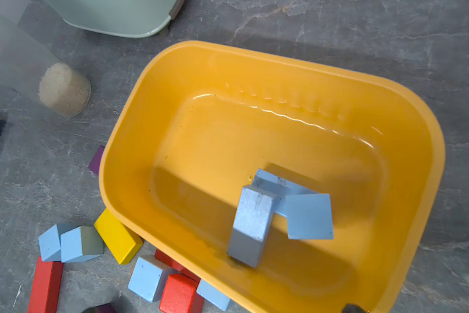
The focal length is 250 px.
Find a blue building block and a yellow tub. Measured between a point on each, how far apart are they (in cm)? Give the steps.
Blue building block: at (151, 272), depth: about 22.8 cm
Yellow tub: at (227, 112), depth: about 26.6 cm
Offset in the image plane: about 16.3 cm
Depth offset = 26.6 - 22.8 = 3.8 cm
Distance = sqrt(offset in the image plane^2 + depth offset^2) = sqrt(16.3^2 + 3.8^2) = 16.7 cm
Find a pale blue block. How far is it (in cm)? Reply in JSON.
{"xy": [50, 241], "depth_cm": 28.2}
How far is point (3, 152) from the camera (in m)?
0.403
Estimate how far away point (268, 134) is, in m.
0.245
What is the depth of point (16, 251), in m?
0.342
